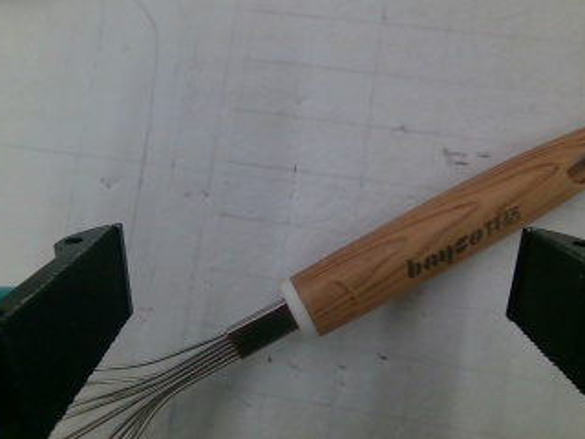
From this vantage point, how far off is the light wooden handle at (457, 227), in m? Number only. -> 0.116
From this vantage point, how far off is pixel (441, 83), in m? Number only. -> 0.140
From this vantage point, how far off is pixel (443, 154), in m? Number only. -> 0.137
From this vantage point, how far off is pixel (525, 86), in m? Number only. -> 0.139
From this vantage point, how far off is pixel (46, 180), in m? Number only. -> 0.140
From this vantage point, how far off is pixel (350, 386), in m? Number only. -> 0.128
